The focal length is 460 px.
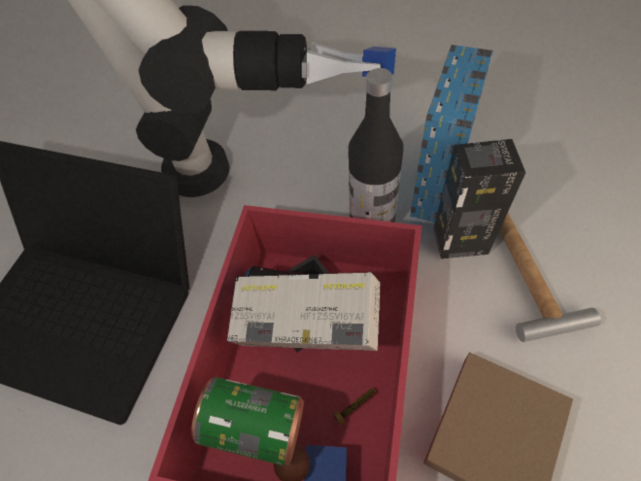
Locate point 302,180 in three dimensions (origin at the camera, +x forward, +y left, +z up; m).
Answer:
(0.868, 0.034, 0.112)

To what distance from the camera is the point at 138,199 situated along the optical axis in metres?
0.67

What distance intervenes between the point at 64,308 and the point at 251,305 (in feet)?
1.19

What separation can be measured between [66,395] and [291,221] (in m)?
0.41

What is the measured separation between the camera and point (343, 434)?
24.18 inches

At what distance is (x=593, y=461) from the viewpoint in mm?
583

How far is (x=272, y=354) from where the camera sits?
682 millimetres

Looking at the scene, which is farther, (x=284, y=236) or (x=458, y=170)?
(x=284, y=236)

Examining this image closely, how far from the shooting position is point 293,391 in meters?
0.65

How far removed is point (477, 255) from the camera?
2.472 feet

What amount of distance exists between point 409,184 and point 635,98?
1.604ft

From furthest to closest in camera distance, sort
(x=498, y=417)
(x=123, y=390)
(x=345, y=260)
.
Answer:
(x=345, y=260) → (x=123, y=390) → (x=498, y=417)

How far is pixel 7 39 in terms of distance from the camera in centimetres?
120.1

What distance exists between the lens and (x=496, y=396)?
59.9cm

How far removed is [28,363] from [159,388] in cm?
21.1

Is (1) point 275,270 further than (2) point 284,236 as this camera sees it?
No

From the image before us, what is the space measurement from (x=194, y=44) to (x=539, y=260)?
59.6cm

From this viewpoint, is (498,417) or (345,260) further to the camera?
(345,260)

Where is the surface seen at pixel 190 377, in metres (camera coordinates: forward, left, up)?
(0.552, 0.156, -0.165)

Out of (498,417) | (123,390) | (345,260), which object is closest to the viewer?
(498,417)

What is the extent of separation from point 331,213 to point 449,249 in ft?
0.69

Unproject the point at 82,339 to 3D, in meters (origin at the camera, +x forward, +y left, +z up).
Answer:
(0.705, 0.368, -0.153)

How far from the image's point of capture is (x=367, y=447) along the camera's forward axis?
60.4cm
